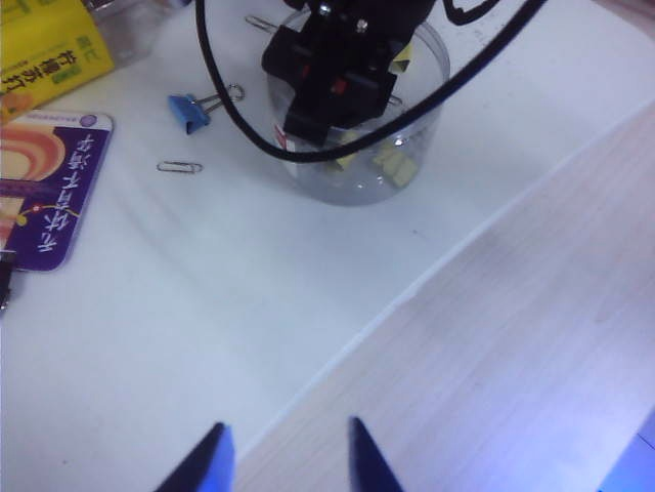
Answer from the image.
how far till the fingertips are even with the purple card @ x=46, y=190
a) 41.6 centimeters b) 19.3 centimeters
b
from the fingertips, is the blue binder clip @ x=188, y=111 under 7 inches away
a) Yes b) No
b
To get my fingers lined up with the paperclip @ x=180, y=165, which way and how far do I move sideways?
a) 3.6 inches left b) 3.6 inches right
a
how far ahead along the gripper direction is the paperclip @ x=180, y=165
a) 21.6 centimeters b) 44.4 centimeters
a
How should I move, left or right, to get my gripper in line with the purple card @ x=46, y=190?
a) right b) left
b
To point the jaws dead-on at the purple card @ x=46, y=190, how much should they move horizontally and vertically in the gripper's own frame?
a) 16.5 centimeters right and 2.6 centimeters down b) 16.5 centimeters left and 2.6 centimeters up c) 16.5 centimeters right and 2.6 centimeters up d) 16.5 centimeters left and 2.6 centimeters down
d
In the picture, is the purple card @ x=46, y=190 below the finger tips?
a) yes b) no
b
